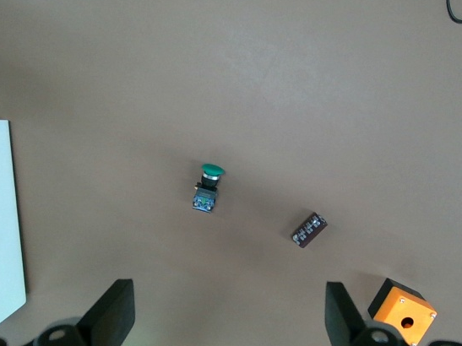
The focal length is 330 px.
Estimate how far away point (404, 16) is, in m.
0.526
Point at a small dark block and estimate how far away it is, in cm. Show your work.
Location: (309, 229)
Endpoints: (296, 242), (321, 217)
Apparent span = sqrt((321 - 296)**2 + (242 - 217)**2) = 35 px
Physical span ~ 6.4 cm
Depth = focal length * physical span / apparent span = 330 * 6.4 / 35 = 60.3 cm
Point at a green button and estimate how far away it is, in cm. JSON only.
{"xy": [212, 170], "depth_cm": 55.4}
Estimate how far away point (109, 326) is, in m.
0.124
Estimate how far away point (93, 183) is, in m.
0.597
